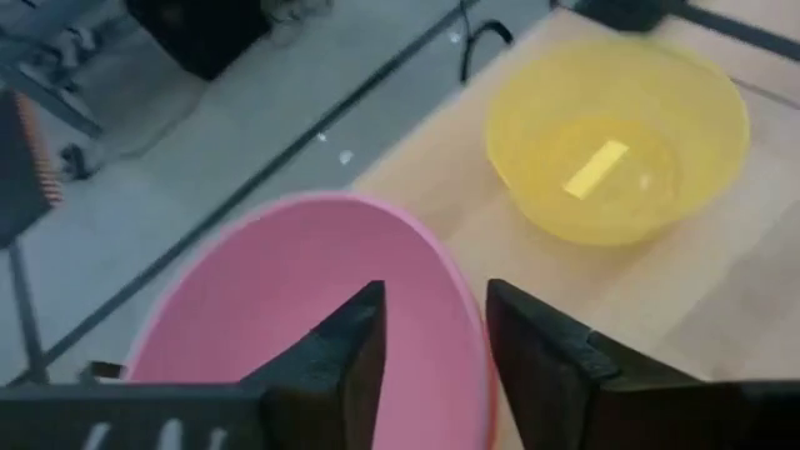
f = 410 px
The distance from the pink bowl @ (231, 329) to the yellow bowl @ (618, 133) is 0.24 m.
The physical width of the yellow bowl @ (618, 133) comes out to 0.14 m.
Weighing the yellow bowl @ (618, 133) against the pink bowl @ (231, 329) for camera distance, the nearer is the pink bowl.
